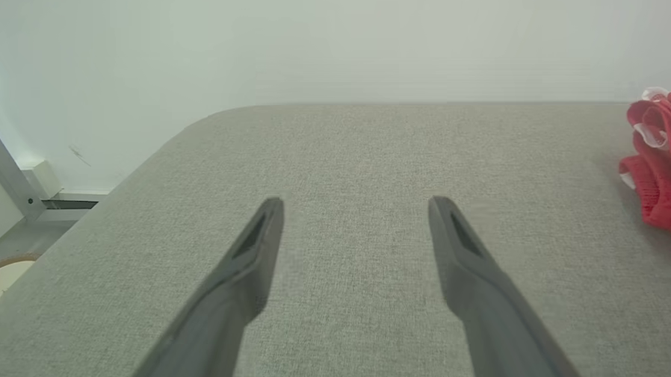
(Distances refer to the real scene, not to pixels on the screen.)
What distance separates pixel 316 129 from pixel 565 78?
45.7 cm

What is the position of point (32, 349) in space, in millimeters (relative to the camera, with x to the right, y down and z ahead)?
(-196, 104, 228)

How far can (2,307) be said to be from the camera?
267 mm

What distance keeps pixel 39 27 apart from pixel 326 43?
562mm

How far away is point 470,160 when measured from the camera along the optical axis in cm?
32.7

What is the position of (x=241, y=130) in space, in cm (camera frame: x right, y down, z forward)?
(-11.5, -7.3, 45.4)

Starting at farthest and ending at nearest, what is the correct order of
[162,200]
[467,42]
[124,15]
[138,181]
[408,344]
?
[124,15] → [467,42] → [138,181] → [162,200] → [408,344]

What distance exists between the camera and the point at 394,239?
0.845 ft

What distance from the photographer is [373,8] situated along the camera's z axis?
0.583 metres

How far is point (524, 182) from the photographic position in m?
0.290

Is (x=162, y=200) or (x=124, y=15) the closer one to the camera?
(x=162, y=200)

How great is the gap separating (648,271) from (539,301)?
0.077 metres

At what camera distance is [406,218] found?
10.70 inches

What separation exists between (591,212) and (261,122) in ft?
1.211

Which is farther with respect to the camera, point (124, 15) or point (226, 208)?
point (124, 15)

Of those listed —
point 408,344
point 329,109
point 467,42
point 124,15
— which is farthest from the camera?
point 124,15

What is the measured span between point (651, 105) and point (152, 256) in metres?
0.389

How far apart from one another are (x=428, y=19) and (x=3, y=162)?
898 mm

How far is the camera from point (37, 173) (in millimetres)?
840

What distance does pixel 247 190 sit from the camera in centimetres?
32.9

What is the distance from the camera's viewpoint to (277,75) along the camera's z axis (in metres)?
0.667

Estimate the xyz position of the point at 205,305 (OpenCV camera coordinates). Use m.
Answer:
(-0.025, 0.023, 0.070)
